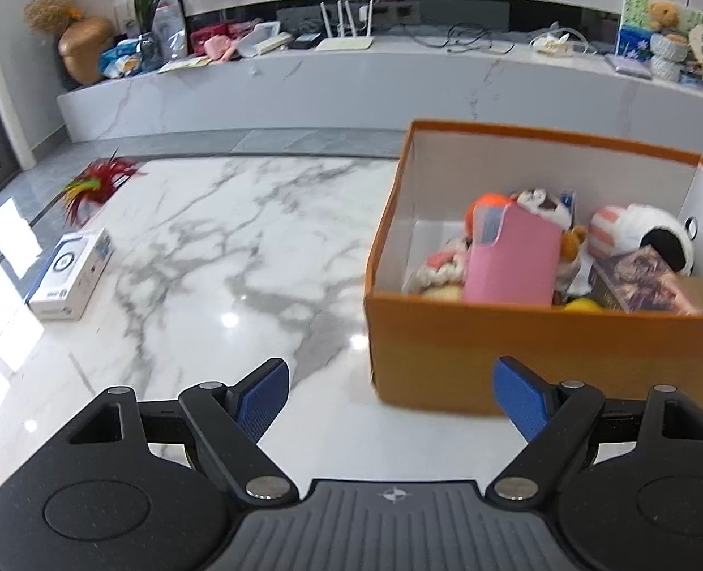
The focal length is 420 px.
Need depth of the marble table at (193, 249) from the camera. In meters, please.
I'd say 0.439 meters.

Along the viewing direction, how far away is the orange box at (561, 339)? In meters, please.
Somewhere near 0.200 meters.

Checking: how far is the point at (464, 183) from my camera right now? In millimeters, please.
I'd say 376 millimeters.

